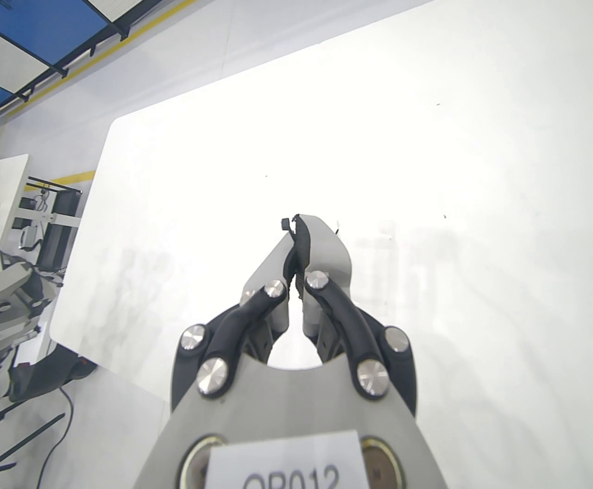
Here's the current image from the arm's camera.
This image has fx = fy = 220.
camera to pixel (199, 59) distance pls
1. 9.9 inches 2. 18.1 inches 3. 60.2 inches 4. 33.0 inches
3
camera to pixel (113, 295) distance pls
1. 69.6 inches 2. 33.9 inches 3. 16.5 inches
3
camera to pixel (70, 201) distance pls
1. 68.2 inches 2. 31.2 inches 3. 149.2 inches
1
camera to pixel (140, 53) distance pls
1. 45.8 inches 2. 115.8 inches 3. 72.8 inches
3
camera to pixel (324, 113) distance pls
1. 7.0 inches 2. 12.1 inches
2
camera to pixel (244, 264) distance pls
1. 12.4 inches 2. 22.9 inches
1
